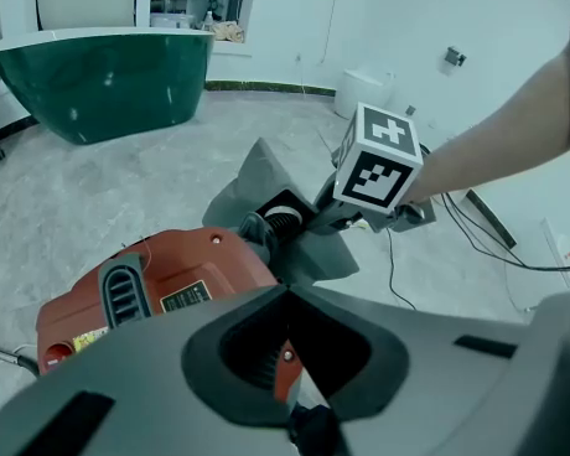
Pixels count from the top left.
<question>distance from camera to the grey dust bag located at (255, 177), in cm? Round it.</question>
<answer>29 centimeters</answer>
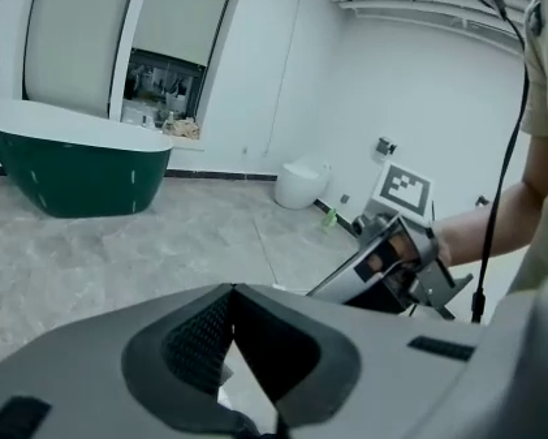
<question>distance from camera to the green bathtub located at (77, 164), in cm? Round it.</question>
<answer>69 centimeters</answer>
